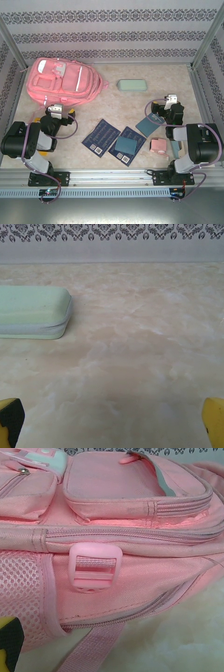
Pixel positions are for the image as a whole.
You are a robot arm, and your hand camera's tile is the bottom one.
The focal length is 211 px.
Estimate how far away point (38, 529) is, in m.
0.14
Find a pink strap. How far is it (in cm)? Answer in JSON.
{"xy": [85, 657], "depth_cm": 16.2}
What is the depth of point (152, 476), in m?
0.23
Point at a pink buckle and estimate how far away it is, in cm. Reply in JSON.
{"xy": [93, 568], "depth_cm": 14.1}
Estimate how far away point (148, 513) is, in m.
0.17
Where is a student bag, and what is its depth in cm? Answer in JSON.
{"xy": [117, 529], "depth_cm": 15.5}
